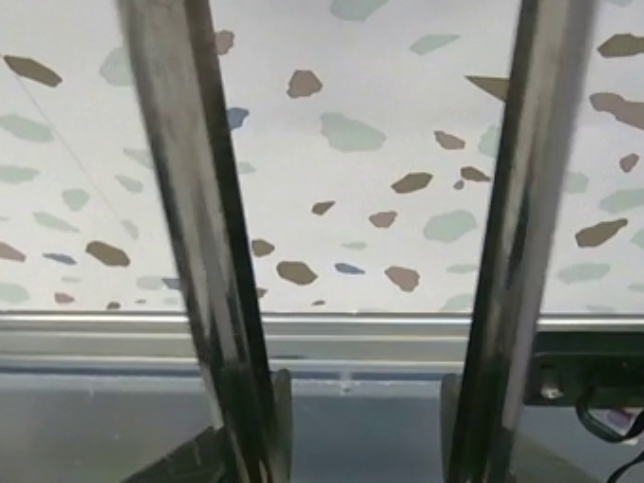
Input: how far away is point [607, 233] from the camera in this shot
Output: about 0.242 metres
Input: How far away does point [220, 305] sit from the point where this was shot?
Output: about 0.073 metres
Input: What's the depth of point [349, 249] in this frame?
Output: about 0.265 metres
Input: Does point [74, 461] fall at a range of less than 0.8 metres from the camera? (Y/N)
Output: Y
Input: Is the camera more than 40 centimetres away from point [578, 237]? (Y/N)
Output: N
